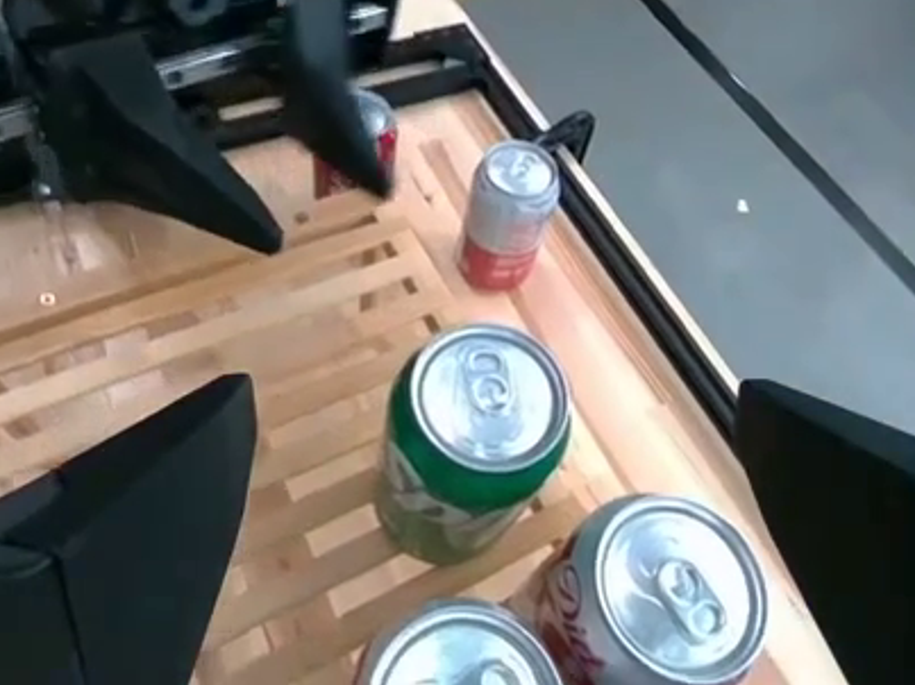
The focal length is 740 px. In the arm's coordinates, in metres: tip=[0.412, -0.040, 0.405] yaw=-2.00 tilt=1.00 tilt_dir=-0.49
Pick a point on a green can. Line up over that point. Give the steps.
Green can: at (477, 438)
Where the gripper would land: (441, 602)
Error right in the picture ~ 0.013 m
Error up in the picture ~ 0.052 m
Picture right, in the arm's axes = (cos(yaw), sin(yaw)) = (cos(-2.00), sin(-2.00)) = (-0.416, -0.909)
Picture up, in the arm's axes = (-sin(yaw), cos(yaw)) = (0.909, -0.416)
Move = error right * picture right + error up * picture up = 0.013 * (-0.416, -0.909) + 0.052 * (0.909, -0.416) = (0.042, -0.033) m
New position = tip + move = (0.412, -0.040) + (0.042, -0.033) = (0.454, -0.073) m
Length of the move = sqrt(0.042**2 + (-0.033)**2) = 0.053 m
Already lined up (within 0.02 m)? 0.053 >= 0.02, so no
